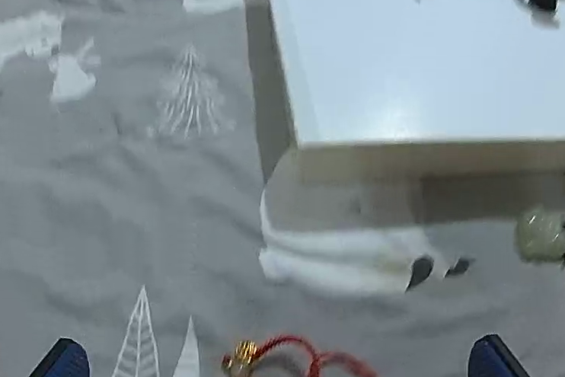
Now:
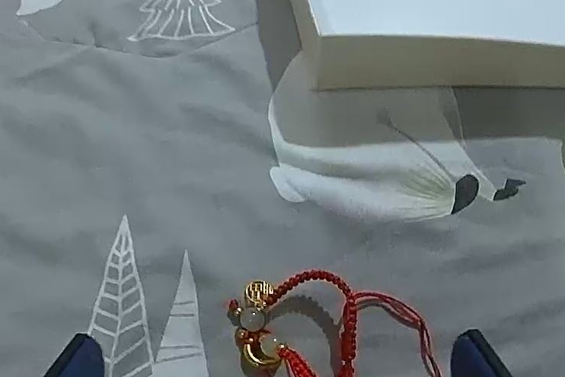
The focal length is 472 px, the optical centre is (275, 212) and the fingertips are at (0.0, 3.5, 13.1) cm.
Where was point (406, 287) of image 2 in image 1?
[363, 349]
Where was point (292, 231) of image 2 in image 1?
[274, 302]
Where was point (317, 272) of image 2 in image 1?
[291, 336]
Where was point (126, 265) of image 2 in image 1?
[143, 325]
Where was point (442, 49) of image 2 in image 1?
[410, 151]
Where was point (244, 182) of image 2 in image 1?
[238, 262]
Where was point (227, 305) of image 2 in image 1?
[221, 359]
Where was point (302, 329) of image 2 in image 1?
out of view
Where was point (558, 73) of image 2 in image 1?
[519, 161]
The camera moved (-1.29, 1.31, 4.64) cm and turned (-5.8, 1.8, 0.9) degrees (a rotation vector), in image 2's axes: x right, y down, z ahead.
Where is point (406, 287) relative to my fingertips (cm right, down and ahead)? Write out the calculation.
Same point in image 1: (363, 349)
Lens distortion: small
Corrected for the turn = (363, 349) rotated by (5.8, -1.8, -0.9) degrees = (348, 297)
Parallax in x = 348 − 406 = -58 px
Pixels from centre = 348 − 275 = 73 px
Depth = (focal length × move right − pixels from centre × move ahead) / parallax = (472 × (-1.29) − 73 × 4.64) / (-58) = (-608.88 − 338.72) / (-58) = -947.6 / (-58) = 16.3 cm
Right of the camera ≈ 4.7 cm
Down from the camera ≈ 2.7 cm
Offset = (right, down, depth) − fingertips = (4.7, 2.7, 16.3) − (0.0, 3.5, 13.1) = (4.7, -0.8, 3.2) cm
Between the fingers? no
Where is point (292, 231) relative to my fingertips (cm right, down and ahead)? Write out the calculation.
Same point in image 1: (274, 302)
Lens distortion: small
Corrected for the turn = (274, 302) rotated by (5.8, -1.8, -0.9) degrees = (260, 253)
Parallax in x = 260 − 292 = -32 px
Pixels from centre = 260 − 275 = -15 px
Depth = (focal length × move right − pixels from centre × move ahead) / parallax = (472 × (-1.29) − (-15) × 4.64) / (-32) = (-608.88 − (-69.6)) / (-32) = -539.28 / (-32) = 16.9 cm
Right of the camera = (x − centre x) × depth / focal length = (292 − 275) × 16.9 / 472 = 0.6 cm
Down from the camera = (y − centre y) × depth / focal length = (231 − 212) × 16.9 / 472 = 0.7 cm
Offset = (right, down, depth) − fingertips = (0.6, 0.7, 16.9) − (0.0, 3.5, 13.1) = (0.6, -2.8, 3.8) cm
Between the fingers? no
